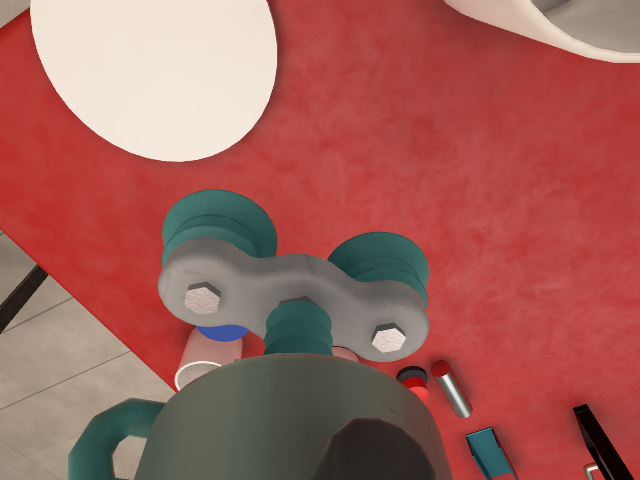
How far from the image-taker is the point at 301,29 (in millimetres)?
511

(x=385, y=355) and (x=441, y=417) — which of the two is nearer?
(x=385, y=355)

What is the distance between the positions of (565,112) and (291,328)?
1.961 ft

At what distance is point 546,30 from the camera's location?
29.5 centimetres

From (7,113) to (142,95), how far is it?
179 millimetres

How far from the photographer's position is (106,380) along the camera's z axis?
6.251ft

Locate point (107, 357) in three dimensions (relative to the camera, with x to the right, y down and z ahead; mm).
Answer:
(-874, 483, 1833)

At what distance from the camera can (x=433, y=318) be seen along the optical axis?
0.751 meters

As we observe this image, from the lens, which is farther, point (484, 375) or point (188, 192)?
point (484, 375)

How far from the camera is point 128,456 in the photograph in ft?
7.202

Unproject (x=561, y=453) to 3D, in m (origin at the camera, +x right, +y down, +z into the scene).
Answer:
(0.524, 0.463, 0.968)

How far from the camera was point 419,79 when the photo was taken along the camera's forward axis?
0.544m

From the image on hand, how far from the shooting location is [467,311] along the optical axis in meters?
0.744

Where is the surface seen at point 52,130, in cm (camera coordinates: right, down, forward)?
(-33.9, -13.9, 56.5)

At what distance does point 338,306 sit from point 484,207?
1.906 feet

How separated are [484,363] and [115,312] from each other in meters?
0.647

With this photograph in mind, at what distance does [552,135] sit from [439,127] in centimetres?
15.2

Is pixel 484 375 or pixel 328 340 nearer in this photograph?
pixel 328 340

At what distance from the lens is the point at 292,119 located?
566 mm

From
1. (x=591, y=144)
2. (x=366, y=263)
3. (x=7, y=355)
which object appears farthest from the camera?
(x=7, y=355)

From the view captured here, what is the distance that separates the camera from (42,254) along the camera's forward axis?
0.663m

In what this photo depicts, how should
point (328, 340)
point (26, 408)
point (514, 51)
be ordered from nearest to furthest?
1. point (328, 340)
2. point (514, 51)
3. point (26, 408)

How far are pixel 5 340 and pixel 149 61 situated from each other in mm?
1750
